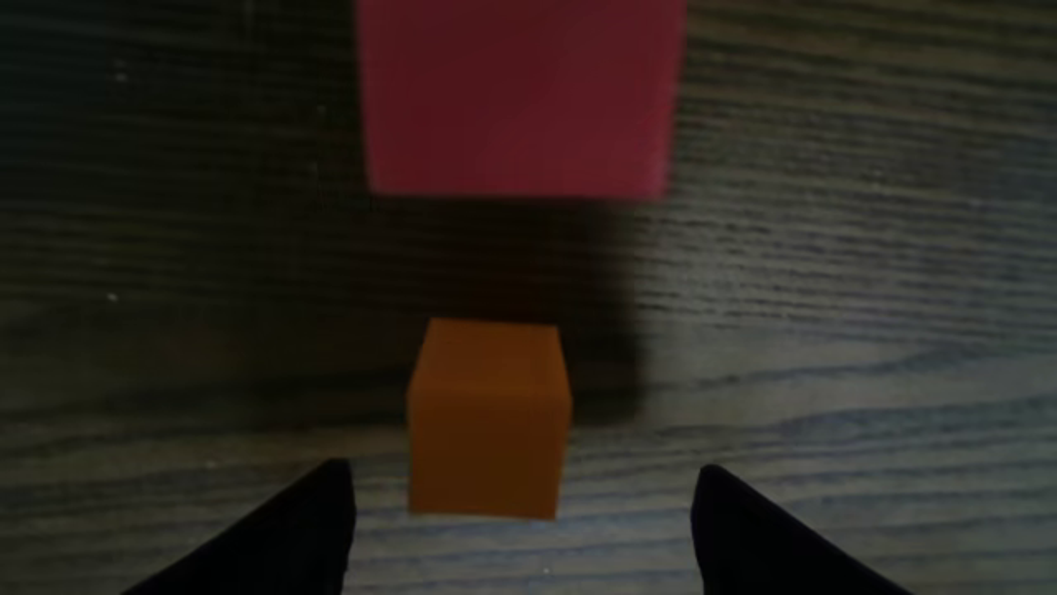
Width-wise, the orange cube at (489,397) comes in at 25 mm.
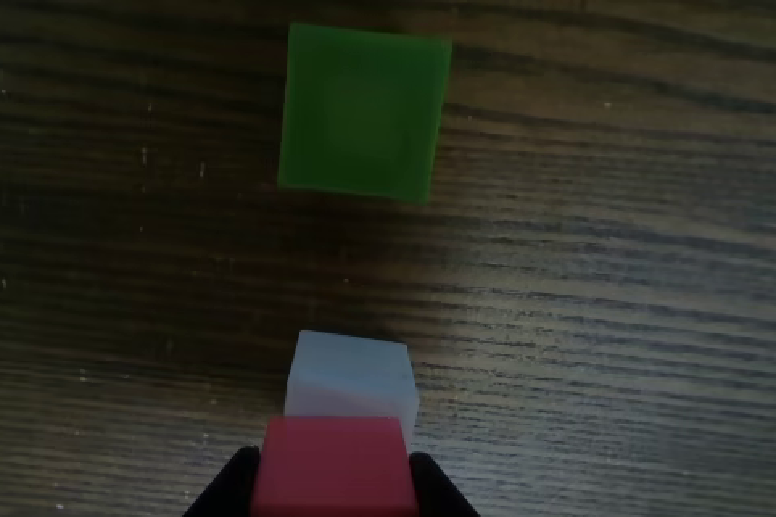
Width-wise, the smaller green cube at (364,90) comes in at 25 mm.
